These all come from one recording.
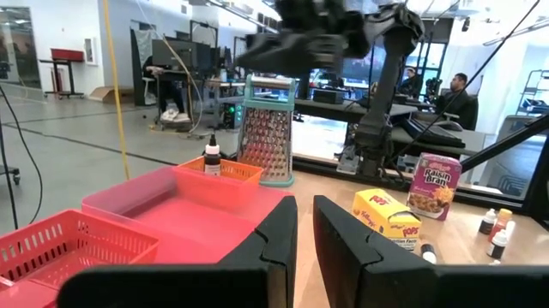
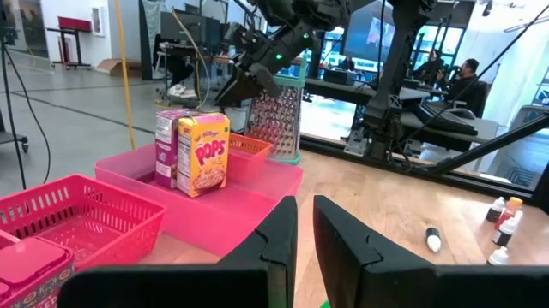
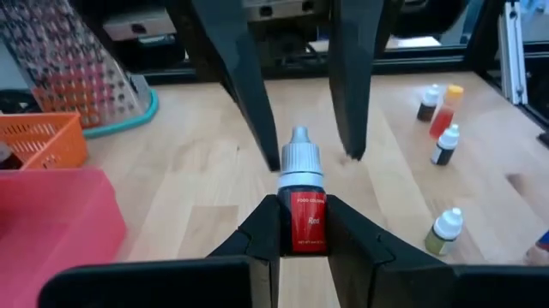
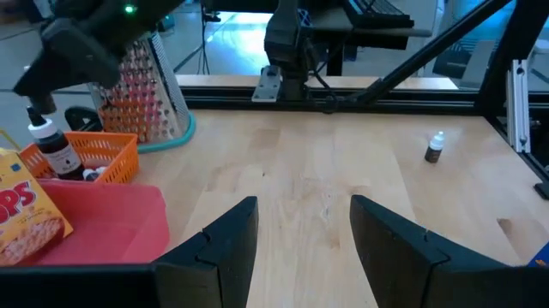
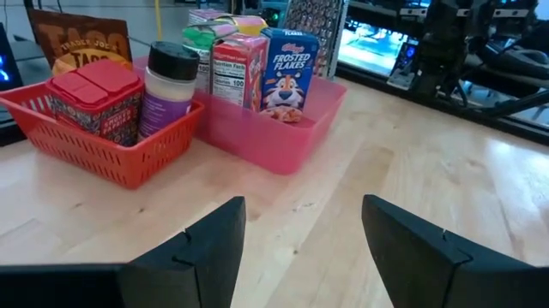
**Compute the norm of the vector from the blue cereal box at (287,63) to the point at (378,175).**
0.190 m

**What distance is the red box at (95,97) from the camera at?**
0.226 m

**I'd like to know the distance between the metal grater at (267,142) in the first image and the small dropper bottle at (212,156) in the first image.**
0.136 m

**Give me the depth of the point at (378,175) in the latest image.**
0.361 m

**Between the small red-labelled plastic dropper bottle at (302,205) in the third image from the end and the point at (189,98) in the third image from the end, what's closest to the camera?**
The small red-labelled plastic dropper bottle at (302,205) in the third image from the end

